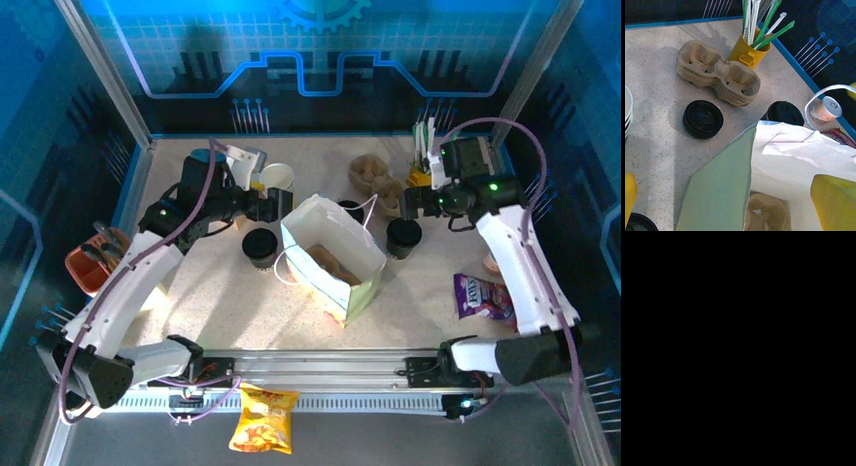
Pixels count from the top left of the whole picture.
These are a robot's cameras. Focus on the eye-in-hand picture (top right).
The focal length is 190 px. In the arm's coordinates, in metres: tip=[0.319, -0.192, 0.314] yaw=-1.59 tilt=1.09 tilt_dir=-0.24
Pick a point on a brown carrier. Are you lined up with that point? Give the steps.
Brown carrier: at (766, 216)
Spot straight below the gripper: (657, 219)
Gap right in the image ~ 0.224 m
Gap up in the image ~ 0.013 m
Image right, in the arm's axes = (cos(yaw), sin(yaw)) = (cos(-1.59), sin(-1.59)) = (-0.019, -1.000)
Image up, in the arm's axes = (-sin(yaw), cos(yaw)) = (1.000, -0.019)
Move = gap right * image right + gap up * image up = 0.224 * (-0.019, -1.000) + 0.013 * (1.000, -0.019) = (0.009, -0.224) m
Target = tip + move = (0.319, -0.192) + (0.009, -0.224) = (0.328, -0.416) m
Length of the move = sqrt(0.009**2 + (-0.224)**2) = 0.224 m
Lined up (within 0.02 m)? 0.224 >= 0.02, so no
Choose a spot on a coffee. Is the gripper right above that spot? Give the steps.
Coffee: at (785, 113)
Spot straight below the gripper: (657, 219)
Gap right in the image ~ 0.218 m
Gap up in the image ~ 0.204 m
Image right, in the arm's axes = (cos(yaw), sin(yaw)) = (cos(-1.59), sin(-1.59)) = (-0.019, -1.000)
Image up, in the arm's axes = (-sin(yaw), cos(yaw)) = (1.000, -0.019)
Move = gap right * image right + gap up * image up = 0.218 * (-0.019, -1.000) + 0.204 * (1.000, -0.019) = (0.200, -0.222) m
Target = tip + move = (0.319, -0.192) + (0.200, -0.222) = (0.519, -0.414) m
Length of the move = sqrt(0.200**2 + (-0.222)**2) = 0.299 m
Lined up (within 0.02 m)? 0.299 >= 0.02, so no
